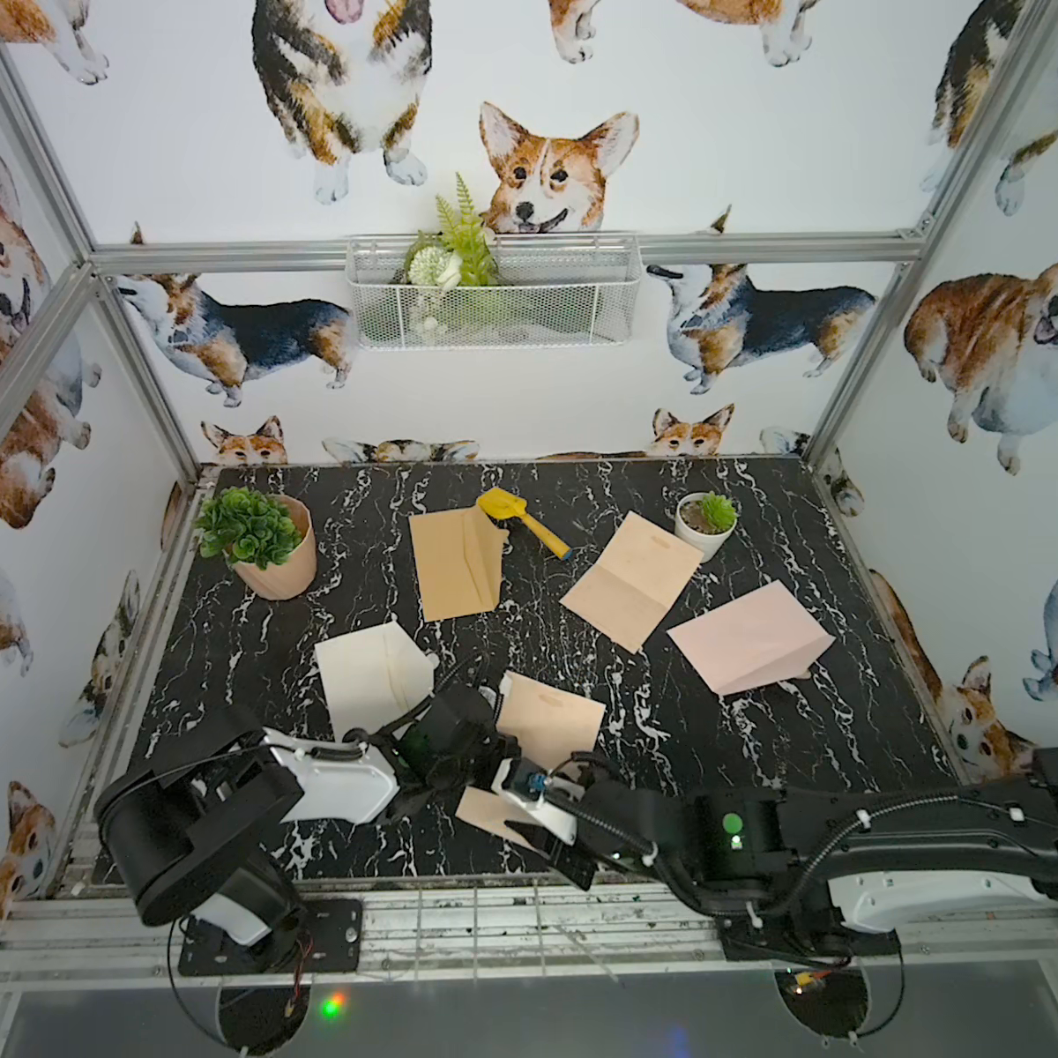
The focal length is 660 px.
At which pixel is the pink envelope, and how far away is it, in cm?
(766, 637), 101.2 cm
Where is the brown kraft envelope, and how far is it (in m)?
(459, 553), 1.105 m
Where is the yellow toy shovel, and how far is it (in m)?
(503, 505), 1.151 m
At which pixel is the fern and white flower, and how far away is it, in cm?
(447, 259), 83.4 cm
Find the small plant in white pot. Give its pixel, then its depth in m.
(708, 518), 1.027 m
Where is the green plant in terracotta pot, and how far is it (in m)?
(271, 540), 0.929 m
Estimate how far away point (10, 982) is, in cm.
72.7
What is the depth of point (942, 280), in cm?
95.0
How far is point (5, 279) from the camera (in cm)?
79.0
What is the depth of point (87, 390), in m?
0.940
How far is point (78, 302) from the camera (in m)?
0.907
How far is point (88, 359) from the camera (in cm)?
95.1
